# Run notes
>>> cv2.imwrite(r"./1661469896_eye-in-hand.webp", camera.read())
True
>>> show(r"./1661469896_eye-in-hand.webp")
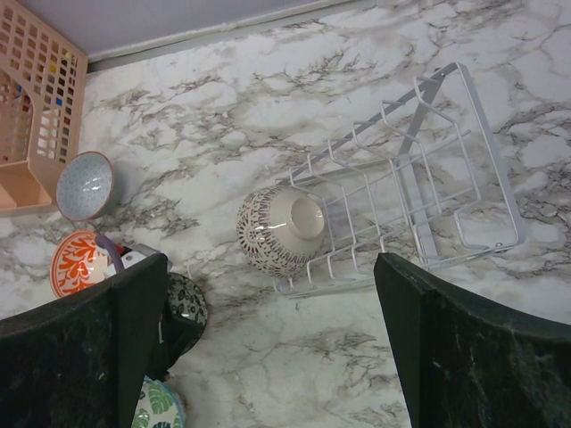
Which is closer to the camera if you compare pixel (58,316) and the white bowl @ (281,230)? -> pixel (58,316)
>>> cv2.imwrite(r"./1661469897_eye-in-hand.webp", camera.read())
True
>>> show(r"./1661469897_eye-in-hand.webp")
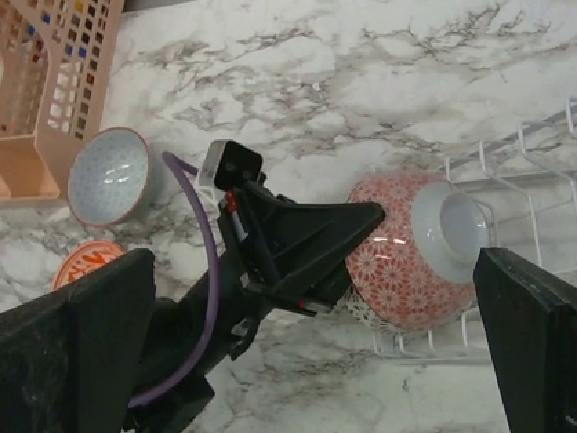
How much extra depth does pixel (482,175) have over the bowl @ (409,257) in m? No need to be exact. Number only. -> 0.17
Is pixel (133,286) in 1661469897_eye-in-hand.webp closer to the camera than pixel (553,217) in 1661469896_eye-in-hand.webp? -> Yes
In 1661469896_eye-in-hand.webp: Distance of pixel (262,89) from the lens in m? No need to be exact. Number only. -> 0.57
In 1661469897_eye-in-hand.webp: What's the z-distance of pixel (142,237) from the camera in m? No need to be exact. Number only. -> 0.66
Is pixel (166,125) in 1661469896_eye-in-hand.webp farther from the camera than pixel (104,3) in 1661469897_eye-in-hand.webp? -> No
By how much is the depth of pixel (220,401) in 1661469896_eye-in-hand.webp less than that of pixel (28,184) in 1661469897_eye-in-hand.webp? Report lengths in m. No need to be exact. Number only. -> 0.23
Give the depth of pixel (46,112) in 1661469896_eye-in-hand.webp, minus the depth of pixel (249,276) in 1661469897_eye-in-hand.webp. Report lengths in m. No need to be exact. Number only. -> 0.25
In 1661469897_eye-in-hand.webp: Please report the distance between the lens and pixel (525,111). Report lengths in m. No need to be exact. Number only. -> 0.50
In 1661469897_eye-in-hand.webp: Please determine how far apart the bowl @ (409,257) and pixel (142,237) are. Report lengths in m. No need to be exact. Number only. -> 0.41
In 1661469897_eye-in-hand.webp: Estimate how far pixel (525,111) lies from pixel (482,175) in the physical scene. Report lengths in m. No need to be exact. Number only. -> 0.08
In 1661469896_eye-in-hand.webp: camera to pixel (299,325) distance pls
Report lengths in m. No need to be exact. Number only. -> 0.48
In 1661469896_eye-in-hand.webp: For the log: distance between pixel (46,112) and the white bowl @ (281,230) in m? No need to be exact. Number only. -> 0.52
